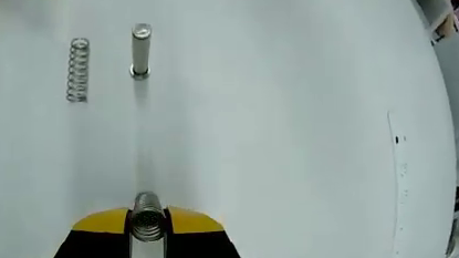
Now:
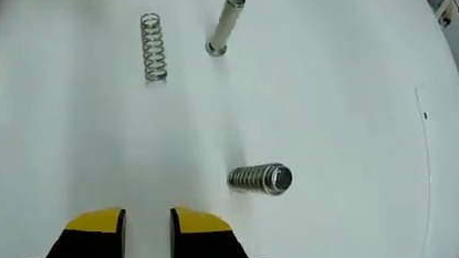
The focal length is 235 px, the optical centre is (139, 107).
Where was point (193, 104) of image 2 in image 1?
[108, 125]
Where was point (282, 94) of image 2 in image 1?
[204, 120]
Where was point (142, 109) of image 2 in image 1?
[64, 125]
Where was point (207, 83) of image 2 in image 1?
[125, 106]
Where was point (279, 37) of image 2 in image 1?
[215, 60]
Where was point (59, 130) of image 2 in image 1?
[0, 137]
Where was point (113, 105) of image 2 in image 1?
[42, 120]
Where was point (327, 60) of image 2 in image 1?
[271, 85]
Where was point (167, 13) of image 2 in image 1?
[102, 36]
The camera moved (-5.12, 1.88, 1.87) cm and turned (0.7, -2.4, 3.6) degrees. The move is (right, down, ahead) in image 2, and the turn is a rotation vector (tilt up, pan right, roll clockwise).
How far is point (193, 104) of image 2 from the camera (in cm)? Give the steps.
Same point in image 1: (108, 125)
Lens distortion: small
Corrected for the turn = (108, 125) rotated by (-0.7, 2.4, -3.6) degrees = (119, 129)
Shift in x = 119 - 193 = -74 px
Pixels from centre = 119 - 139 = -20 px
Depth = (focal length × move right - pixels from centre × move ahead) / shift = (235 × (-5.12) - (-20) × 1.87) / (-74) = (-1203.2 - (-37.4)) / (-74) = -1165.8 / (-74) = 15.8 cm
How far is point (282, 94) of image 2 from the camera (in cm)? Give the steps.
Same point in image 1: (204, 120)
Lens distortion: too large to triangulate
Estimated depth ≈ 15.6 cm
